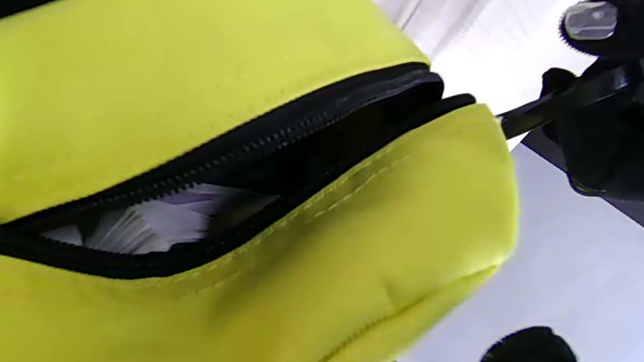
<question>Determine whether the zip-end strap @ 546,106 is positioned at a distance of less than 0.09 metres from the camera. Return JSON.</question>
<answer>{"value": false}</answer>
<question>Distance from camera: which is greater, point 174,27 or point 610,284? Return JSON.</question>
<answer>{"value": "point 610,284"}</answer>
<question>How far apart are point 231,9 and the zip-end strap @ 546,106 in real space, point to point? Measure in m. Return JSON.</question>
<answer>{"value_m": 0.156}</answer>
<question>How far from point 174,27 is point 391,280? Measure in m. Return JSON.</question>
<answer>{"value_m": 0.070}</answer>
<question>Judging from the image, how far is point 610,284 from point 172,294? Measure in m. Return JSON.</question>
<answer>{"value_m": 1.011}</answer>
<question>Determine the distance from point 528,298 to point 175,168. Measure in m. Return JSON.</question>
<answer>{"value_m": 1.009}</answer>
